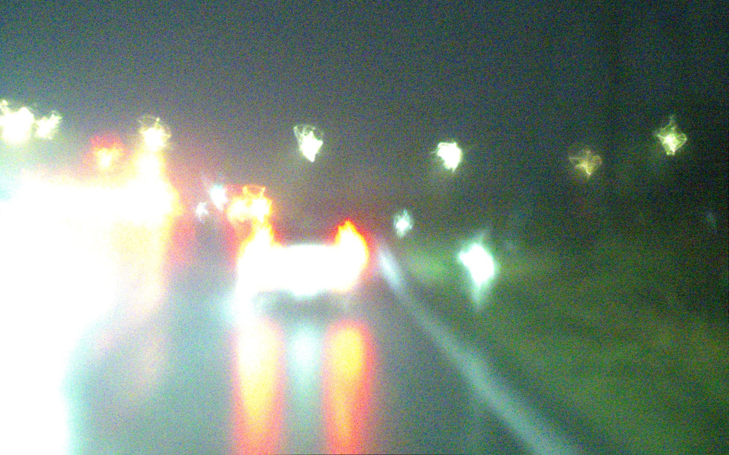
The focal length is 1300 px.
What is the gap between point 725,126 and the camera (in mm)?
29928

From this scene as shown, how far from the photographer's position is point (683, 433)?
9276mm

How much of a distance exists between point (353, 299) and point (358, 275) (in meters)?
0.34

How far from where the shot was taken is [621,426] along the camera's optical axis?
9.63 m

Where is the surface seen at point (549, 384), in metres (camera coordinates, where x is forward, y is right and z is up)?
(12.39, 1.79, -1.53)

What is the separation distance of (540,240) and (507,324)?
2872 centimetres

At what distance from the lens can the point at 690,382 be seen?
12.3 meters

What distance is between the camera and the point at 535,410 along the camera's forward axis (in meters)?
9.58

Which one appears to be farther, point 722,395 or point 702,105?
point 702,105

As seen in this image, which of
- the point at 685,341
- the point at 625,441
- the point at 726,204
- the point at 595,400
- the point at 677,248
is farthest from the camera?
the point at 677,248

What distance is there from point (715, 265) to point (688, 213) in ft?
7.29

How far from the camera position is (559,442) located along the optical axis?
28.7 feet

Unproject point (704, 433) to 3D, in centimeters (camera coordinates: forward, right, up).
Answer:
(916, 241, -148)

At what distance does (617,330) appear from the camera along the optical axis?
17270 mm

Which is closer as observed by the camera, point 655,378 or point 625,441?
point 625,441

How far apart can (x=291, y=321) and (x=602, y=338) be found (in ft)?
13.9

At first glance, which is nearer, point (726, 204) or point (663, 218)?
point (726, 204)

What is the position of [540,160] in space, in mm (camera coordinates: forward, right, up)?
(48150, 6585, 2278)

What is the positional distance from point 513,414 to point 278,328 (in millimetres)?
8086

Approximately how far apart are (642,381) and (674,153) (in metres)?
23.3

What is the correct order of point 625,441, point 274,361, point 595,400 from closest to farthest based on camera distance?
point 625,441 < point 595,400 < point 274,361

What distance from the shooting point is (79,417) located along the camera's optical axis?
959 cm

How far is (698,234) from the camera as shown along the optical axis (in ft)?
87.4
